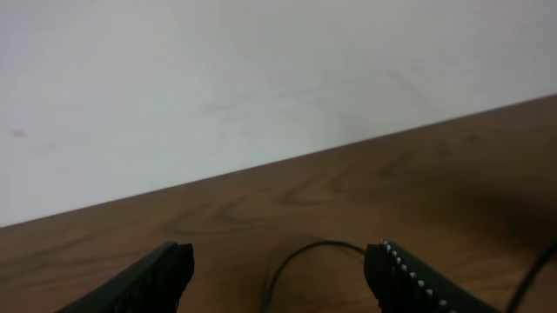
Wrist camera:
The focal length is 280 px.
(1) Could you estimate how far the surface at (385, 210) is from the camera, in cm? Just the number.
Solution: 46.1
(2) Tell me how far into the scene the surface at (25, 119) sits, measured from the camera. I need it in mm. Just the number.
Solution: 397
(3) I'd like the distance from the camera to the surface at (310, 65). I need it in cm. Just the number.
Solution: 46.6
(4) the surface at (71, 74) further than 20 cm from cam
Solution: yes
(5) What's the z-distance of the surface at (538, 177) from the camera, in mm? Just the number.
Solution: 490
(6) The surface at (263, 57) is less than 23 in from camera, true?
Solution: yes
